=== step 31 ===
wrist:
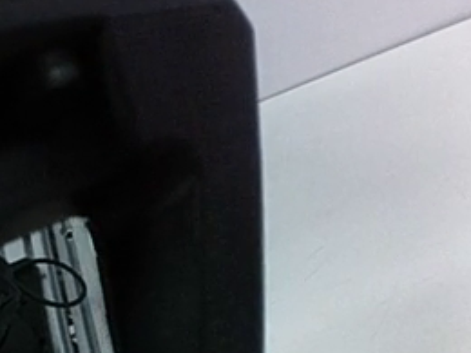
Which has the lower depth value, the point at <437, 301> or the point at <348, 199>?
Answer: the point at <437, 301>
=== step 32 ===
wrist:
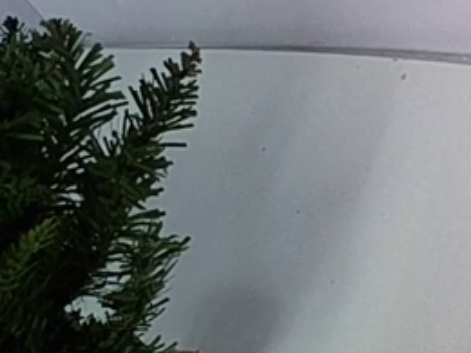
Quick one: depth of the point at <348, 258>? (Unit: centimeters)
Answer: about 46.1 cm
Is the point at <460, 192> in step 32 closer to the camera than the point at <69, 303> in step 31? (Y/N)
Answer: Y
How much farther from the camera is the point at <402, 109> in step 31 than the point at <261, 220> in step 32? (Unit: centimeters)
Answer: 8.0 cm
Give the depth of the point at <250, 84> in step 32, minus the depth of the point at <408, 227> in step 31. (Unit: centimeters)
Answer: 10.2 cm
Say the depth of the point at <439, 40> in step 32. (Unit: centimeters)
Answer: about 55.2 cm
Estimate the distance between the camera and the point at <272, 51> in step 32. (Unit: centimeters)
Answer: about 66.3 cm
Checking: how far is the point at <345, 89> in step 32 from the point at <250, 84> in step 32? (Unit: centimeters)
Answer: about 10.3 cm
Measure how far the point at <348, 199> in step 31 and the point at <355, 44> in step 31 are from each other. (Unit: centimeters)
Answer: about 17.9 cm
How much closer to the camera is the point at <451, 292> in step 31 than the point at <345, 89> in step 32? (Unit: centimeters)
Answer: 8.8 cm
